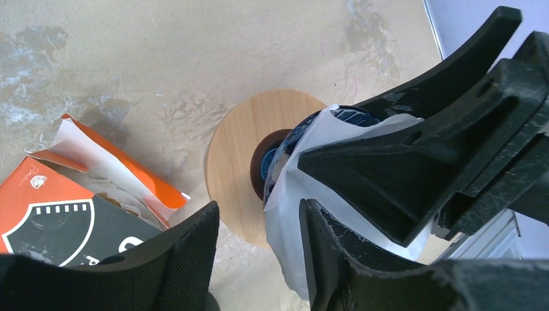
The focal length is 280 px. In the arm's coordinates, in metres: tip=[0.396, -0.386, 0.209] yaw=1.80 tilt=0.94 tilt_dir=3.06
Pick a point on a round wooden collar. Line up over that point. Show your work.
Round wooden collar: at (275, 109)
Spot straight below the gripper: (239, 195)
Gap right in the picture ≈ 0.025 m
Gap up in the picture ≈ 0.062 m
Picture right, in the arm's axes = (cos(yaw), sin(yaw)) = (cos(1.80), sin(1.80)) = (-0.227, 0.974)
Picture up, in the arm's axes = (-sin(yaw), cos(yaw)) = (-0.974, -0.227)
Move = gap right × picture right + gap up × picture up = 0.025 × (-0.227, 0.974) + 0.062 × (-0.974, -0.227) = (-0.066, 0.010) m
New position = tip + move = (0.396, -0.386) + (-0.066, 0.010) = (0.330, -0.376) m
Length of the move = √((-0.066)² + 0.010²) = 0.067 m
Lined up to begin with (within 0.02 m)? 0.067 ≥ 0.02, so no
